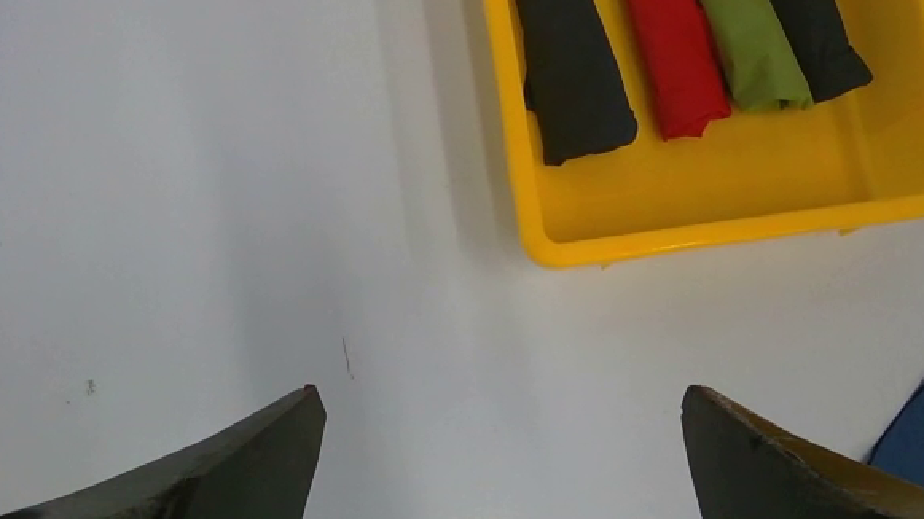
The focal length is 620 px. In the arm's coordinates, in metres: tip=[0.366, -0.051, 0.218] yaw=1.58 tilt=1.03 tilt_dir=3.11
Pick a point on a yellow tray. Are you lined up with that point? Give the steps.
Yellow tray: pixel (878, 156)
Where the gripper would land if lowered vertically: (481, 413)
Offset right in the picture ≈ 0.241 m
Offset up in the picture ≈ 0.153 m
Picture right, in the arm's axes = (cos(yaw), sin(yaw)) = (cos(1.58), sin(1.58)) = (-0.009, 1.000)
Picture up, in the arm's axes = (-sin(yaw), cos(yaw)) = (-1.000, -0.009)
Move = offset right × picture right + offset up × picture up = 0.241 × (-0.009, 1.000) + 0.153 × (-1.000, -0.009) = (-0.155, 0.240) m
New position = tip + move = (0.366, -0.051) + (-0.155, 0.240) = (0.211, 0.189) m
Length of the move = √((-0.155)² + 0.240²) = 0.286 m
Lined up (within 0.02 m)? 0.286 ≥ 0.02, so no
